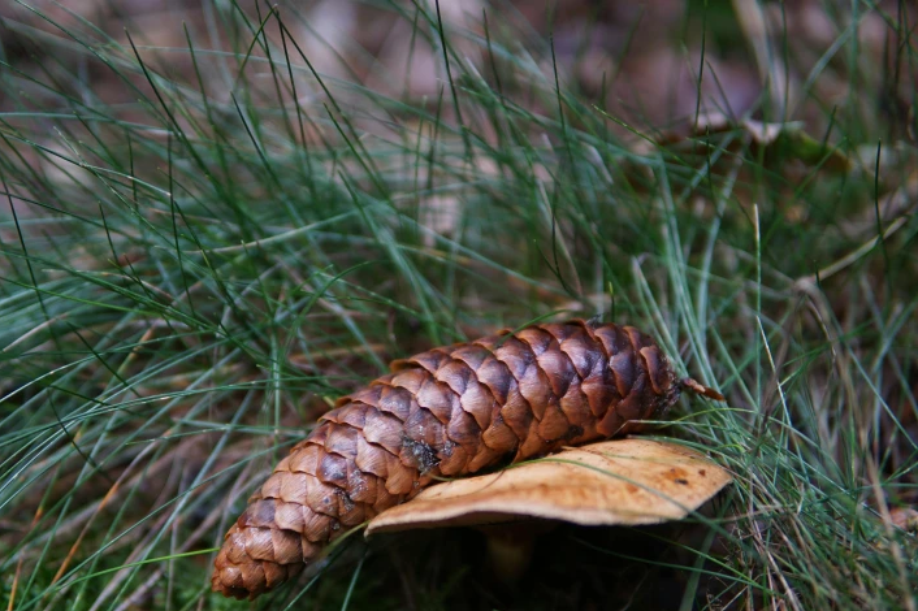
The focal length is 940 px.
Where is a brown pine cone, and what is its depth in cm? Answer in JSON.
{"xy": [442, 433], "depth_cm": 23.2}
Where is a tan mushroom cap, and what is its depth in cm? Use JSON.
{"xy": [572, 490], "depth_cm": 20.2}
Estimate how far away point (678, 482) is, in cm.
21.1
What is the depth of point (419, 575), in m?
0.278
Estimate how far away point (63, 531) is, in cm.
29.3
